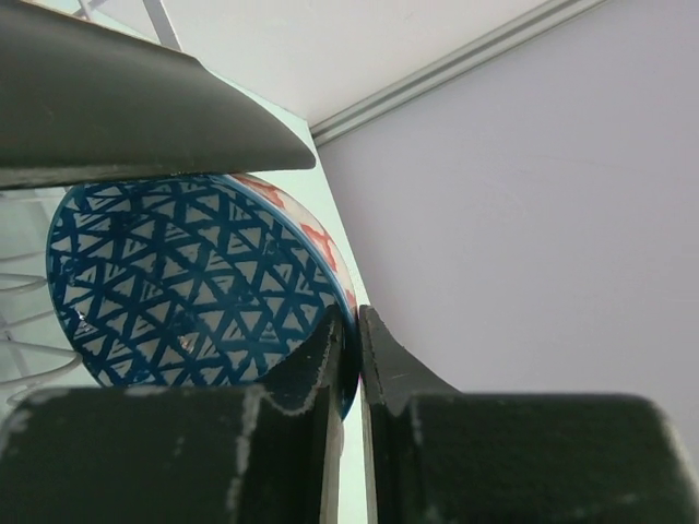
(1) Please estimate how far the bowl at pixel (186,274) lies ahead of the gripper tips along its pointing axis. Round it.
Solution: 1 inch
(2) can u tell if the bowl is left or right of gripper
1: left 2: right
Solution: 1
